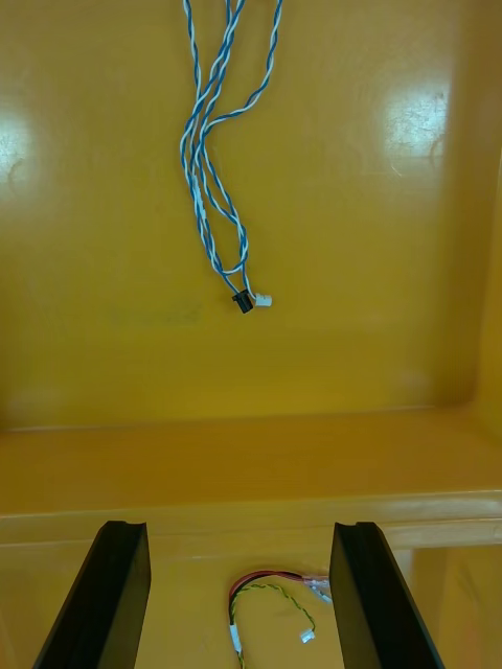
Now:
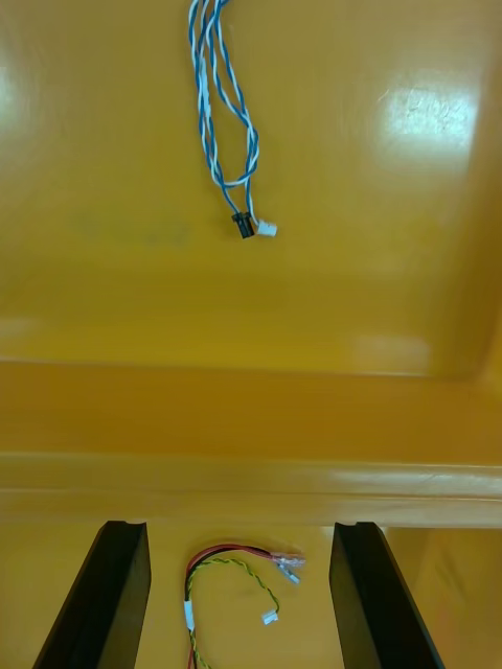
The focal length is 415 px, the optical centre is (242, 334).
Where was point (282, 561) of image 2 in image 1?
[314, 583]
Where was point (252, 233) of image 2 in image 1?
[251, 307]
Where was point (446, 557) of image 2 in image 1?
[466, 570]
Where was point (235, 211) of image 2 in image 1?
[235, 292]
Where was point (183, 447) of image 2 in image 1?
[209, 497]
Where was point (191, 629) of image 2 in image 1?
[239, 651]
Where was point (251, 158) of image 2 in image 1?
[243, 248]
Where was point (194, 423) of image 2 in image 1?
[217, 474]
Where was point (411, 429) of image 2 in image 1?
[404, 462]
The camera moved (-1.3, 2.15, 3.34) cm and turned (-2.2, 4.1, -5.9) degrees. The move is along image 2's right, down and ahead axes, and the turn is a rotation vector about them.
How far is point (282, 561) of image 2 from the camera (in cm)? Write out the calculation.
In image 1: (314, 583)
Lens distortion: small
Corrected for the turn = (314, 583) rotated by (2.2, -4.1, 5.9) degrees = (258, 564)
Shift in x = 258 - 282 = -24 px
Pixels from centre = 258 - 242 = 16 px
Depth = (focal length · move right - pixels from centre · move ahead) / shift = (415 · (-1.3) - 16 · 3.34) / (-24) = (-539.5 - 53.44) / (-24) = -592.94 / (-24) = 24.7 cm
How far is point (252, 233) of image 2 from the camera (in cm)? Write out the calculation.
In image 1: (251, 307)
Lens distortion: small
Corrected for the turn = (251, 307) rotated by (2.2, -4.1, 5.9) degrees = (225, 290)
Shift in y = 290 - 233 = 57 px
Pixels from centre = 290 - 334 = -44 px
Depth = (focal length · move down - pixels from centre · move ahead) / shift = (415 · 2.15 - (-44) · 3.34) / 57 = (892.25 - (-146.96)) / 57 = 1039.21 / 57 = 18.2 cm
